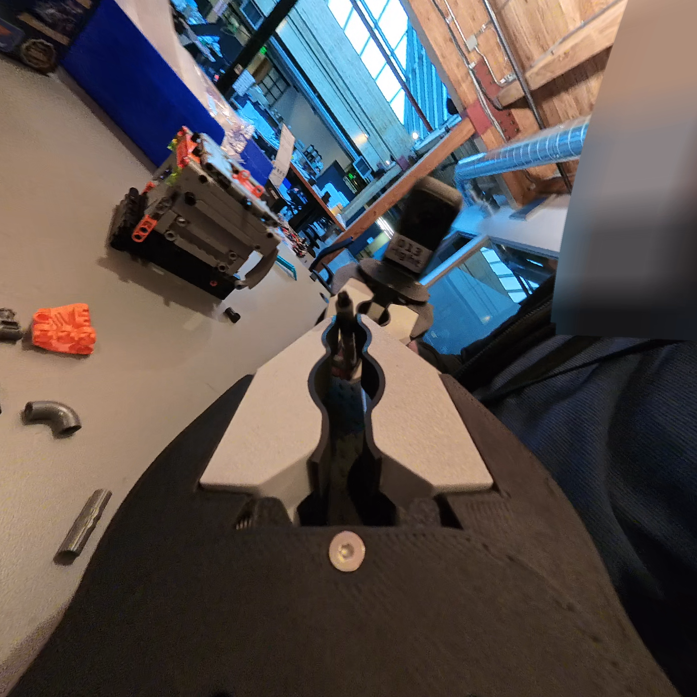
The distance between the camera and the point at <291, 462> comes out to 6.8 cm.
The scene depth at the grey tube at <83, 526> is 11.5 cm.
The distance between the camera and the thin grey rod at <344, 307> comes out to 12.8 cm.
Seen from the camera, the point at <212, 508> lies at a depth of 5.9 cm.
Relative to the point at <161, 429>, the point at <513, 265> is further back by 407.7 cm.
